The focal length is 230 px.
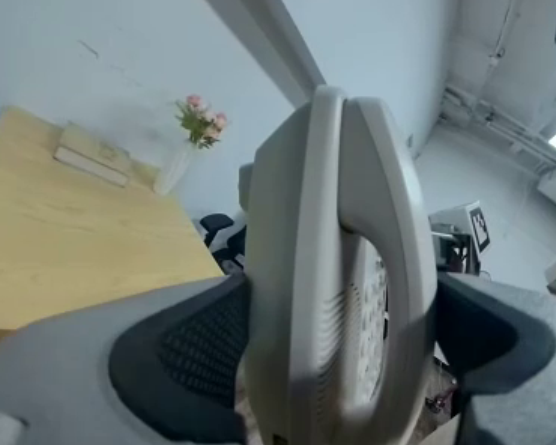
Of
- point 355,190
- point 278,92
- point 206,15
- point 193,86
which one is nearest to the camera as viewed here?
point 355,190

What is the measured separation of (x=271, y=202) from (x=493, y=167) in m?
3.678

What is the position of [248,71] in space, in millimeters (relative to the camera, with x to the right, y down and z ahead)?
(-153, -598, 820)

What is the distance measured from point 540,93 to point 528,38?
66.9 cm

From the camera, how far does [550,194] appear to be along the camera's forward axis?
160.2cm

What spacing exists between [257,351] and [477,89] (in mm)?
3032

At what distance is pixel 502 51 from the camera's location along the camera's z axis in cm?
90.3

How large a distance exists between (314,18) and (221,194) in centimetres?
93.5

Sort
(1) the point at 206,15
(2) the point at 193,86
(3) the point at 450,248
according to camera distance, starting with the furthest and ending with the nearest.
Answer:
(2) the point at 193,86
(1) the point at 206,15
(3) the point at 450,248

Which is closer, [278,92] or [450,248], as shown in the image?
[450,248]

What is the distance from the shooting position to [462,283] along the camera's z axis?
5.7 cm

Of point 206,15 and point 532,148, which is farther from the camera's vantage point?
point 532,148

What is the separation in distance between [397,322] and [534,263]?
12.298ft

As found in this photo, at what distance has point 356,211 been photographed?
67mm

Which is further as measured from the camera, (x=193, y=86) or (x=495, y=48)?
(x=495, y=48)

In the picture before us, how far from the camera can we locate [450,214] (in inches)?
8.41

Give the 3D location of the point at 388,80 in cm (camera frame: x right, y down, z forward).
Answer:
(67.5, -91.1, 114.5)

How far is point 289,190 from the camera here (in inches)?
3.00

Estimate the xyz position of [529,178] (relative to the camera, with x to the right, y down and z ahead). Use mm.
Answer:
(3435, -410, 1877)

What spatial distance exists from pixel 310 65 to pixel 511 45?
2.072m

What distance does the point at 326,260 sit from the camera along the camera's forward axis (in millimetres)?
68

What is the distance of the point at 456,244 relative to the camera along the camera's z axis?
0.192m

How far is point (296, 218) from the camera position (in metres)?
0.073
